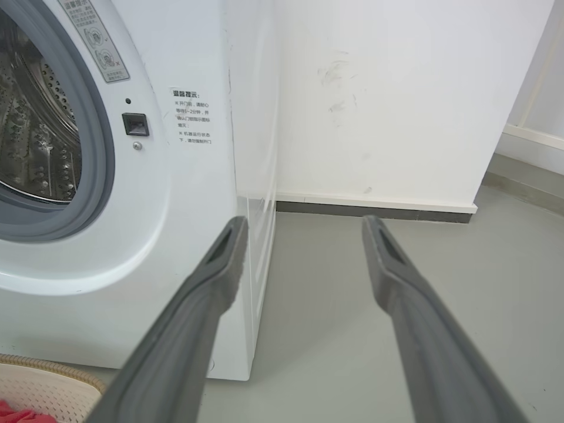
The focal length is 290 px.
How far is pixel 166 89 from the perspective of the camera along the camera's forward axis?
0.258 m

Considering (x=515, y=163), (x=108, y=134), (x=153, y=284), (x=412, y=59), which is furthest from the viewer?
(x=515, y=163)

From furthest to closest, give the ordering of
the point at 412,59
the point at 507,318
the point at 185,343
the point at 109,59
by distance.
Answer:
the point at 412,59
the point at 507,318
the point at 109,59
the point at 185,343

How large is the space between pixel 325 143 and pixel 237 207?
0.635m

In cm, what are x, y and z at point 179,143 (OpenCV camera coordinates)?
(-9.8, -6.6, 28.3)

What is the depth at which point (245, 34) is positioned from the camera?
0.299m

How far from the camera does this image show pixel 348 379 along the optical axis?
1.820 ft

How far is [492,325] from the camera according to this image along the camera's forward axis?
25.14 inches

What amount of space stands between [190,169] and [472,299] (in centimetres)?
75.7

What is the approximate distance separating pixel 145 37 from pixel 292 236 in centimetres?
74.4

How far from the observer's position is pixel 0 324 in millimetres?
492

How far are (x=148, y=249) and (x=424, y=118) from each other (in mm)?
800

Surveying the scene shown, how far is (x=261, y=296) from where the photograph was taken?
2.063 ft

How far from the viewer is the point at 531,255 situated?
0.838 meters

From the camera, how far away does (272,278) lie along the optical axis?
778 millimetres

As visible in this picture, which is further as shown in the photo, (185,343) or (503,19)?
(503,19)

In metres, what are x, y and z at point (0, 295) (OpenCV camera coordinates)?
(-0.423, 0.127, 0.445)

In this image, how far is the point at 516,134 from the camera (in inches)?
49.55

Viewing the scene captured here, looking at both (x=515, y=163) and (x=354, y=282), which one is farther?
(x=515, y=163)

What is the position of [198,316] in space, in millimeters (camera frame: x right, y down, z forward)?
(-21, 26, 74)

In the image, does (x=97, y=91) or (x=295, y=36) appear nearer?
(x=97, y=91)

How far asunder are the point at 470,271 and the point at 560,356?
0.271 m

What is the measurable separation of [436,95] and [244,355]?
811mm
